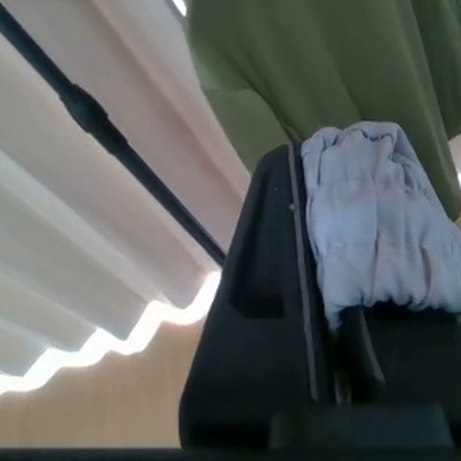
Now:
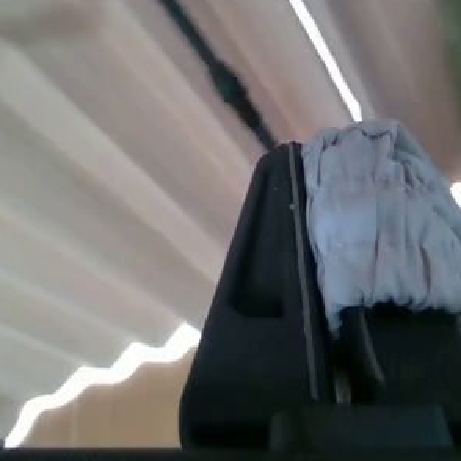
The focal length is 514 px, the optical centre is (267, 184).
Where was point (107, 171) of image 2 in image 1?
[2, 180]
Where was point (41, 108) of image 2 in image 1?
out of view
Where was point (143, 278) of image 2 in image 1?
[52, 286]
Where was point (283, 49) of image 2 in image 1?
[180, 64]
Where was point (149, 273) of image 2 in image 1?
[58, 282]
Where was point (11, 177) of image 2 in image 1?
out of view
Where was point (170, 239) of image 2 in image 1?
[77, 248]
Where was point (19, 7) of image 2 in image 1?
out of view
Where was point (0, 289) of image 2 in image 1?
out of view
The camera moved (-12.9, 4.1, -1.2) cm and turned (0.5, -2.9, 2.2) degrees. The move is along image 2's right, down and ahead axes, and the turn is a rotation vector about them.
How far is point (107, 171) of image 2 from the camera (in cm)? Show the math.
Match in image 1: (2, 180)
Lens distortion: small
With the camera's turn undone = (2, 180) rotated by (-0.5, 2.9, -2.2) degrees = (34, 194)
Disparity in x = 34 − 107 = -73 px
Pixels from centre = 34 − 267 = -233 px
Depth = (focal length × move right − pixels from centre × move ahead) / disparity = (514 × (-12.9) − (-233) × (-1.2)) / (-73) = (-6630.6 − 279.6) / (-73) = -6910.2 / (-73) = 94.7 cm
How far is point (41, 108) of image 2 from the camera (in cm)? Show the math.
Match in image 1: out of view, so can't triangulate
Estimated depth ≈ 83.4 cm
